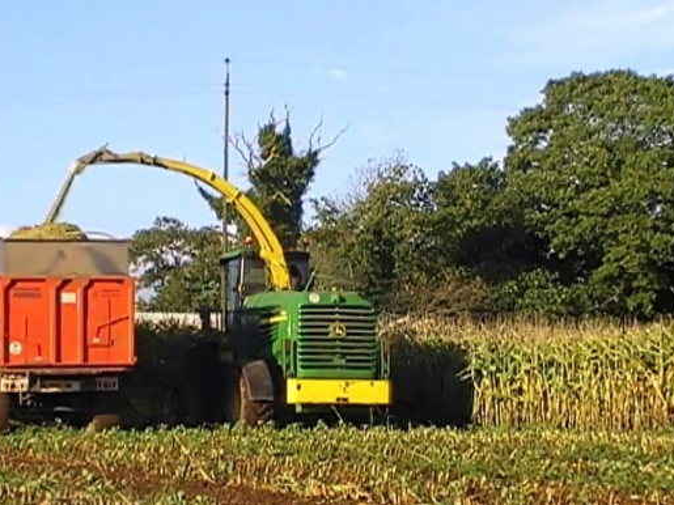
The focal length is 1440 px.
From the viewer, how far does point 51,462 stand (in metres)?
17.8

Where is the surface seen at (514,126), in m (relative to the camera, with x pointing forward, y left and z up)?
(58.97, -7.28, 5.17)

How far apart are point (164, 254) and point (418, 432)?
4585 centimetres

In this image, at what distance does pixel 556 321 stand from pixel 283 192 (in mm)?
15026

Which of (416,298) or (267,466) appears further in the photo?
(416,298)

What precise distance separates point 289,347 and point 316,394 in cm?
101

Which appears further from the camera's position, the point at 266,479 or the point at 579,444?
the point at 579,444

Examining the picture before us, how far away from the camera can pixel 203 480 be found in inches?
620

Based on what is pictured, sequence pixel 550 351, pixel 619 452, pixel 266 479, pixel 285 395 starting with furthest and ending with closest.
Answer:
pixel 550 351
pixel 285 395
pixel 619 452
pixel 266 479

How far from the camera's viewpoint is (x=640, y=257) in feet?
169

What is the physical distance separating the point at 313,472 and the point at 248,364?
7774 millimetres

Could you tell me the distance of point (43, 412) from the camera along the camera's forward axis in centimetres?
2333

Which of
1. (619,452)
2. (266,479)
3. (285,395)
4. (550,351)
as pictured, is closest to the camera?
(266,479)

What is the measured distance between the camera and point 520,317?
3774cm

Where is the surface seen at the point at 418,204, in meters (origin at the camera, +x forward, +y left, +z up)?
(48.61, -2.74, 1.61)

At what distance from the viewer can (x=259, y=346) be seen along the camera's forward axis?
25403 millimetres

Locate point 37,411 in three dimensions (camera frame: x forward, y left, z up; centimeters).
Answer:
(2321, 485, -257)

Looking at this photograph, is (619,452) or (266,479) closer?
(266,479)

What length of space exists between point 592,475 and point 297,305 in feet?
27.8

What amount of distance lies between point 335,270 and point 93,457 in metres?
12.6

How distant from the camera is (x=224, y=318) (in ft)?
88.3

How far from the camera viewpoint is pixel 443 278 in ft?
156

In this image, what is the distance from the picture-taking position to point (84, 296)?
2213cm
